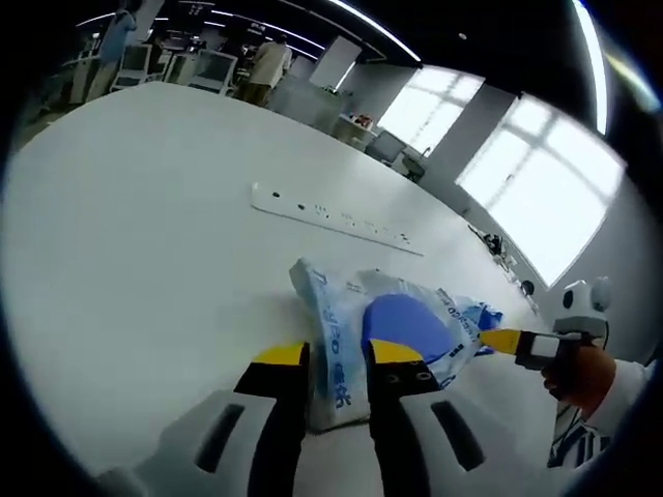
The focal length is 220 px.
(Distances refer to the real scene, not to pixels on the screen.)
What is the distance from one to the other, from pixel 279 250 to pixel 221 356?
107 mm

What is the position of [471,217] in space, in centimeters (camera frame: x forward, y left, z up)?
(214.2, -152.3, 31.9)

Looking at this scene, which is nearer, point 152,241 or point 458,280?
point 152,241

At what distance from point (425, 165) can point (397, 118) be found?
142.2 cm

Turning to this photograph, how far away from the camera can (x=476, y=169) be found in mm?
2201

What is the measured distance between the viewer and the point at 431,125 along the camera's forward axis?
2.851 meters

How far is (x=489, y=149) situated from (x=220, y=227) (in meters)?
2.980

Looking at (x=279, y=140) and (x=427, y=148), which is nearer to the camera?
(x=279, y=140)

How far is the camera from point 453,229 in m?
0.736

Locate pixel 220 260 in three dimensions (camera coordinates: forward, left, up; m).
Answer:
(0.144, 0.087, -0.011)

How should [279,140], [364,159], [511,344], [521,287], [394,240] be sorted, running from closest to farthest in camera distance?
[511,344], [394,240], [279,140], [364,159], [521,287]

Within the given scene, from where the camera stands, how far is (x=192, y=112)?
0.307 m

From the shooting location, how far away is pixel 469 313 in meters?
0.237

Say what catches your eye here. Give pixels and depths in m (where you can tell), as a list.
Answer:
- white power strip [334,216]: 0.285 m
- white bench [135,228]

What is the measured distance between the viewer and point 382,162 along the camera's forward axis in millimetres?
2624

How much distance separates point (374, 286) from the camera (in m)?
0.192

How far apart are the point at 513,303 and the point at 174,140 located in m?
1.006

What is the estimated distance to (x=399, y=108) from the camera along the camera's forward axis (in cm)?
346.1
